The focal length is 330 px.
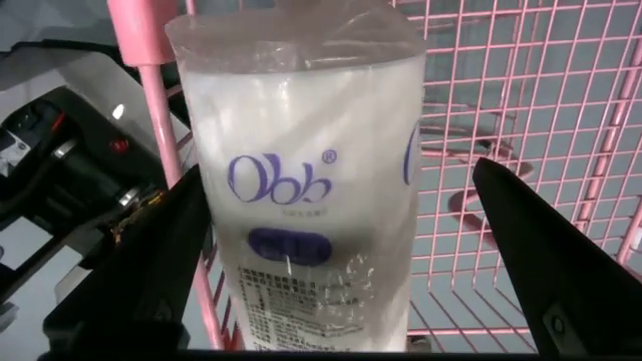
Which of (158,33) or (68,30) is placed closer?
(158,33)

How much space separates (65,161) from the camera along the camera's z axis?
26.13 inches

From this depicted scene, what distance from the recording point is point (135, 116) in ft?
1.978

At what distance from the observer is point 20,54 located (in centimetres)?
56.7

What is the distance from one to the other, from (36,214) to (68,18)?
0.438 meters

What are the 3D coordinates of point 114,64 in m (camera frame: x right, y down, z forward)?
(-0.355, -0.201, 0.563)

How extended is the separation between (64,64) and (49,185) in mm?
247

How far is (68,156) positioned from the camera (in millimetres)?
662

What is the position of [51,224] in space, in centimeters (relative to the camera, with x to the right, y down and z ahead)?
(-51.7, 8.2, 62.8)

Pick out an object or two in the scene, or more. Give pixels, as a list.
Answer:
- cart [522,119]
- white plastic-wrapped tissue pack [312,201]

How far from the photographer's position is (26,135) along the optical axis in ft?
2.100

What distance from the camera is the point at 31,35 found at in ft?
2.387

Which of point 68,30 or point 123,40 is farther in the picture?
point 68,30

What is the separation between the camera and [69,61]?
1.836ft

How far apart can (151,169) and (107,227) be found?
27.9 cm

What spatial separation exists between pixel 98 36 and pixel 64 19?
0.082 meters

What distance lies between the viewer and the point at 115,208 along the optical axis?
0.715 metres
